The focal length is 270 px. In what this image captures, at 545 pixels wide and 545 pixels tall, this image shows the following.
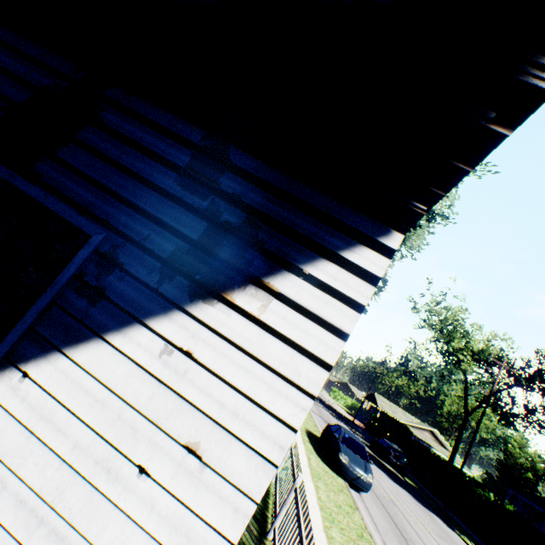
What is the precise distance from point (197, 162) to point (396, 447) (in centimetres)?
3165

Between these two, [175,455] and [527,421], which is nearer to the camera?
[175,455]

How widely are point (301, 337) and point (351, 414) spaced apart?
228ft

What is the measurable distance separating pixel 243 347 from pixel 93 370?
105 centimetres

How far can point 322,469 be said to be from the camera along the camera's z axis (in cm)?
1141

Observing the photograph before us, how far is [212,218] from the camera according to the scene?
2.18 metres

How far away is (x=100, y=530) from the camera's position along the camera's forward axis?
5.35ft

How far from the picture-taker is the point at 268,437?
1.74 metres

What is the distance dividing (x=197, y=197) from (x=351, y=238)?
50.1 inches

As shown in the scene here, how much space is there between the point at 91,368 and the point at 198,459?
0.96 m

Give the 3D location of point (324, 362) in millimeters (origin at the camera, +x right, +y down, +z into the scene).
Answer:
(351, 613, 1858)

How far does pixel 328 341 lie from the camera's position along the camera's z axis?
189 centimetres

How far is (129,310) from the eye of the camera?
199cm

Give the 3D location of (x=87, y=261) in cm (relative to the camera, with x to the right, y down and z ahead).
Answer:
(-143, -9, 210)

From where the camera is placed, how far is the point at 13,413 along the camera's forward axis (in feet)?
5.97

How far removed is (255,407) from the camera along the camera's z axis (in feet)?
5.88

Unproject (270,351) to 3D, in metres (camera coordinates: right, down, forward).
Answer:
(-0.01, 0.55, 1.89)

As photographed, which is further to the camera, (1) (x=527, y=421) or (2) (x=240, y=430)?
(1) (x=527, y=421)

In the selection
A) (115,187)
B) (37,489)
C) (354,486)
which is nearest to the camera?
(37,489)

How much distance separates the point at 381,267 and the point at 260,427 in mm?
1396

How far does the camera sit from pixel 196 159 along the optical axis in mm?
2332

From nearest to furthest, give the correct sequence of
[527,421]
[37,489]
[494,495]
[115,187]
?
[37,489], [115,187], [527,421], [494,495]
